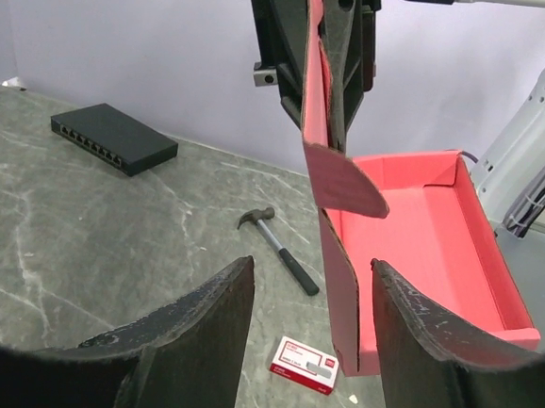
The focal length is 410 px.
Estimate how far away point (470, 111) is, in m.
0.747
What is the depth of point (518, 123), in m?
0.459
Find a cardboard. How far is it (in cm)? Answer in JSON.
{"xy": [428, 234], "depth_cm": 23.4}
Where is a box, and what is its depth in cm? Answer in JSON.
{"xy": [304, 365], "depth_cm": 42.9}
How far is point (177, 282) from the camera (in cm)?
48.0
